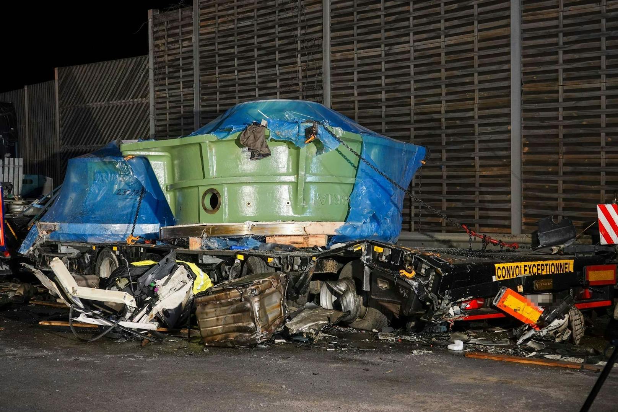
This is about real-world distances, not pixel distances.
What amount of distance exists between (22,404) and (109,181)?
7489 mm

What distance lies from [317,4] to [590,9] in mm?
5743

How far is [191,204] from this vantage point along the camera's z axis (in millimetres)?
10359

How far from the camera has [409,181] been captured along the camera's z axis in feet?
36.8

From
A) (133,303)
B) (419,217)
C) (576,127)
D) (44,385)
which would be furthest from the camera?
(419,217)

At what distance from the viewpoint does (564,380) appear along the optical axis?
607 centimetres

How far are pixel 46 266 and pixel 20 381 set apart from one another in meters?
6.78

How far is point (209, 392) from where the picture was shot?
5.77m

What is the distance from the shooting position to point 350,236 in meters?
9.95

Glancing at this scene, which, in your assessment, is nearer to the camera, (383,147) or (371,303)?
(371,303)

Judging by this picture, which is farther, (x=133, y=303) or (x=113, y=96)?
(x=113, y=96)

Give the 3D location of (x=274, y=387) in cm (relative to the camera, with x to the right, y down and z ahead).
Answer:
(-29, 150, 591)

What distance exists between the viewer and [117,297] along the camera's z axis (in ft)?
26.5

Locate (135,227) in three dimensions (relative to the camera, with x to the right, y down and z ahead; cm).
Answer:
(-296, 37, 1217)

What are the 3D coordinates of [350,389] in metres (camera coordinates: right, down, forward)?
(0.34, 1.50, 5.83)

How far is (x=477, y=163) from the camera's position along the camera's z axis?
12.6 metres

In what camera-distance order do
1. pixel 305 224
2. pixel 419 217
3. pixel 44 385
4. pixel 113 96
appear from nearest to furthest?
pixel 44 385 → pixel 305 224 → pixel 419 217 → pixel 113 96

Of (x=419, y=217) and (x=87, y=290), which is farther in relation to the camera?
(x=419, y=217)

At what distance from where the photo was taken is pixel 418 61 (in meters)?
13.3

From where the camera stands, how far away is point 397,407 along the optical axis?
5.27 m

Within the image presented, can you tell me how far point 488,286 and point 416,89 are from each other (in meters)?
6.52

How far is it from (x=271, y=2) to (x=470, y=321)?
9331mm

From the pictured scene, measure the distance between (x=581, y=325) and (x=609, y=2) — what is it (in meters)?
5.70
